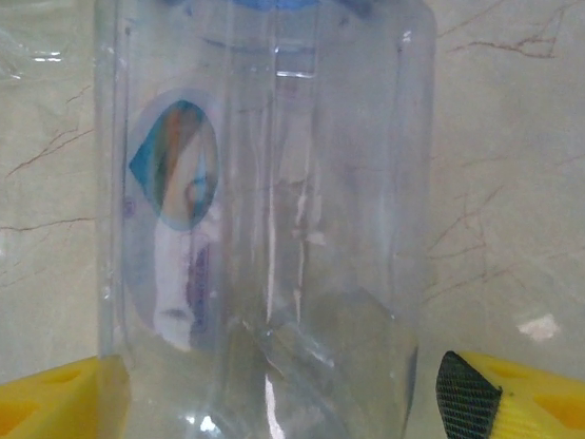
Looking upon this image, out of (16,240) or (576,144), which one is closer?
(576,144)

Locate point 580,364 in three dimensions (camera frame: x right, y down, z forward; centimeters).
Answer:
(6.6, 3.3, 9.7)

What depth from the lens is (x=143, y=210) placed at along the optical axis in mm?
101

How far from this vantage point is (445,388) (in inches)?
3.60

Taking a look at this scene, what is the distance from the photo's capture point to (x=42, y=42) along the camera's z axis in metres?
0.106

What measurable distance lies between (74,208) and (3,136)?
0.028 metres

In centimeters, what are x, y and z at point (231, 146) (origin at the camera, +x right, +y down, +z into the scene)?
(-1.4, -1.7, 9.4)

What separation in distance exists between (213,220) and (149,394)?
0.150 ft

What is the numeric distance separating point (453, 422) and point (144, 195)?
86 millimetres

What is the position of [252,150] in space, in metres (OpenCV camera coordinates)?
(-0.009, -0.016, 0.094)

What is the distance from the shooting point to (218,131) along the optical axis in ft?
0.311

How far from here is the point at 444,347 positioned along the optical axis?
100 millimetres

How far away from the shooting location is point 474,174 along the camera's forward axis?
9.5 cm

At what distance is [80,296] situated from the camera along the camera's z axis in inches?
4.39

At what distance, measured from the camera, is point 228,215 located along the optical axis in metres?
0.095

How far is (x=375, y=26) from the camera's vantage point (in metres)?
0.093

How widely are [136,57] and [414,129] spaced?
6.9cm

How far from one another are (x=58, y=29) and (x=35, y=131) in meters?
0.027

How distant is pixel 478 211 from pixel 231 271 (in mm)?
58

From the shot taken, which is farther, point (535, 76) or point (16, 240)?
point (16, 240)
